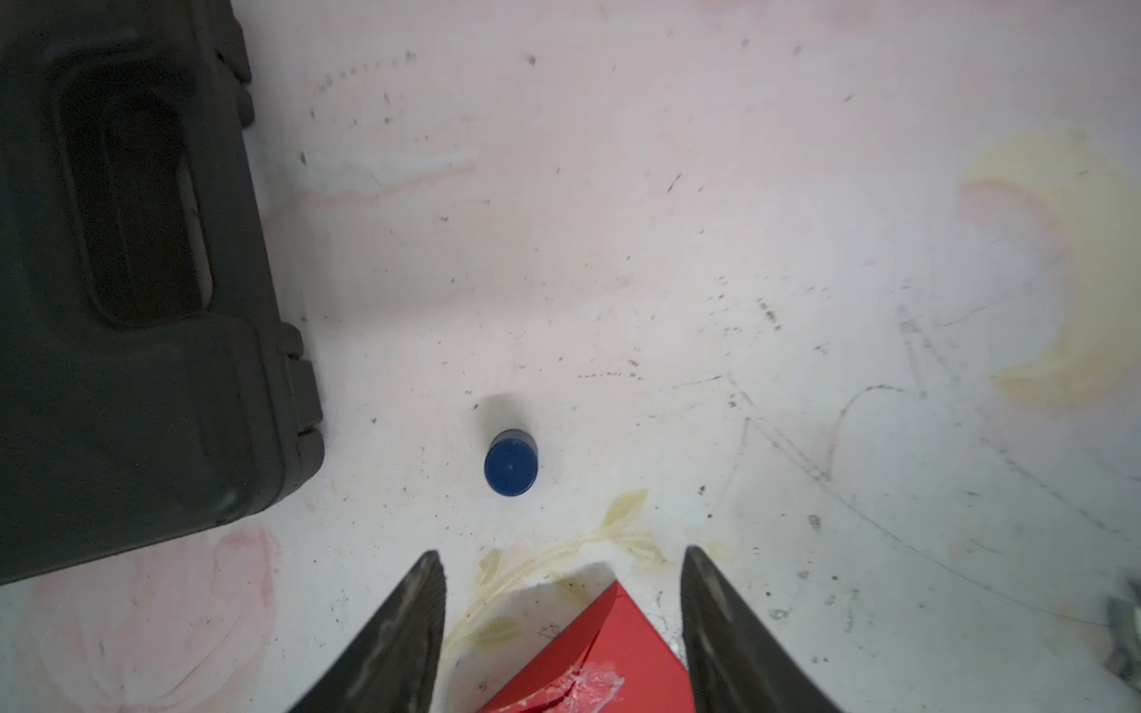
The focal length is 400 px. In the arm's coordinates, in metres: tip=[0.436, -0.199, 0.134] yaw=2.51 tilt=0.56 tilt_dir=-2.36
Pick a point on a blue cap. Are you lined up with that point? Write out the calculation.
Blue cap: at (511, 463)
Where the gripper would land: (541, 470)
Offset right in the picture ≈ -0.014 m
Offset up in the picture ≈ 0.009 m
Picture right, in the arm's axes = (cos(yaw), sin(yaw)) = (cos(2.51), sin(2.51)) = (-0.807, 0.590)
Picture up, in the arm's axes = (-sin(yaw), cos(yaw)) = (-0.590, -0.807)
Move = offset right * picture right + offset up * picture up = -0.014 * (-0.807, 0.590) + 0.009 * (-0.590, -0.807) = (0.006, -0.016) m
Goal = tip + move = (0.436, -0.199) + (0.006, -0.016) = (0.442, -0.215) m
Distance to move = sqrt(0.006^2 + (-0.016)^2) = 0.017 m
Lined up (within 0.02 m)? 0.017 < 0.02, so yes
